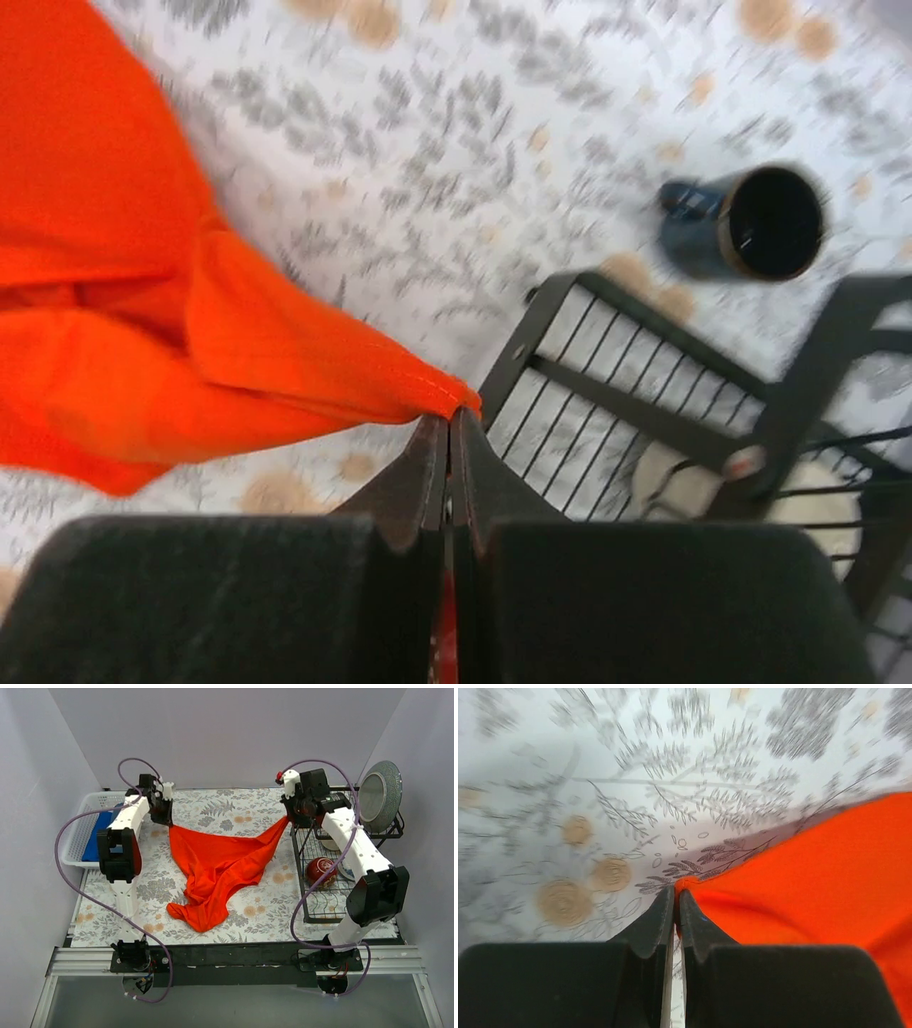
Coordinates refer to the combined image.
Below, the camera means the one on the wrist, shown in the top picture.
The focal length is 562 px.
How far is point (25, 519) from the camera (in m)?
0.332
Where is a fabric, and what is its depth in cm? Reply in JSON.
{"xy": [171, 326], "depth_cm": 29.8}
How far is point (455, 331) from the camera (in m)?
0.358
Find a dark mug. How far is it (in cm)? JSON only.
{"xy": [749, 223], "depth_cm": 34.5}
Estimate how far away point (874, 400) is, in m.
0.407
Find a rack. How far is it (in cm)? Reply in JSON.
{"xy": [597, 385], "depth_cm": 20.9}
